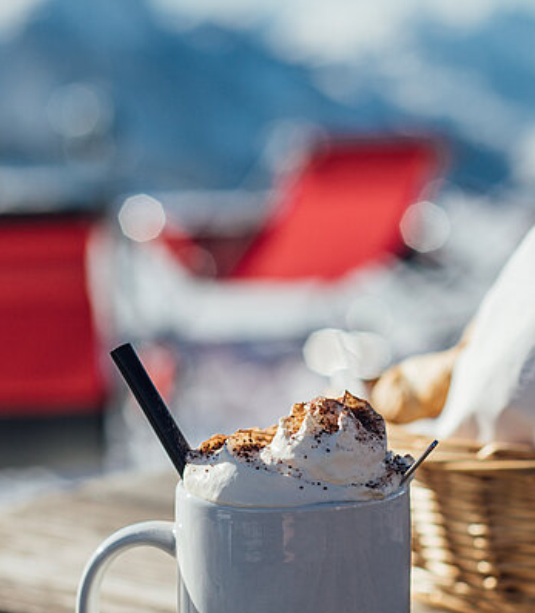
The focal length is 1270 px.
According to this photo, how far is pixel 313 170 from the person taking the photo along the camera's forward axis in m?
4.18

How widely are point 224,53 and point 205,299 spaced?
19.9m

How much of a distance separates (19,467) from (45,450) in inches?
2.1

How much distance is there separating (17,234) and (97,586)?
1.70 m

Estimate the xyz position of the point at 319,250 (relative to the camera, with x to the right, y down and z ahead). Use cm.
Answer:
(16, -17, 387)

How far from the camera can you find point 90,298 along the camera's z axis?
2.18m

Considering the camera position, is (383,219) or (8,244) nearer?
(8,244)

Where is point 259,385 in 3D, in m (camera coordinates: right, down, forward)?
(-0.03, 0.27, 4.27)

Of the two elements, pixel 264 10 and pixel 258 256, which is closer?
pixel 258 256

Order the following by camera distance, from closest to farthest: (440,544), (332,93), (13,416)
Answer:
(440,544) → (13,416) → (332,93)

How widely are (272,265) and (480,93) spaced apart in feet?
91.9

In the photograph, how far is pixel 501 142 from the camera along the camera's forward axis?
80.2 ft

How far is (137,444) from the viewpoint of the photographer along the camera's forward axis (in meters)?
3.46

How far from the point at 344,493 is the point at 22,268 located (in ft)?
5.69

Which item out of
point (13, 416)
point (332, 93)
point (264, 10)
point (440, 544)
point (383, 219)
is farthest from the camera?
point (264, 10)

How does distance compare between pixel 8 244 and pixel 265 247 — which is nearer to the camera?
pixel 8 244

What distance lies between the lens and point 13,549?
86 cm

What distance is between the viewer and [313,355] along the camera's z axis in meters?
2.63

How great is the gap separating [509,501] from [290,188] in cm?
356

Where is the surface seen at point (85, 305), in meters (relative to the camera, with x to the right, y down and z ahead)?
(-0.31, 0.00, 2.17)

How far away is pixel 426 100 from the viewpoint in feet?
97.3

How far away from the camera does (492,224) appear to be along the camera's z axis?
8.35 m

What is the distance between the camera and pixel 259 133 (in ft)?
75.9
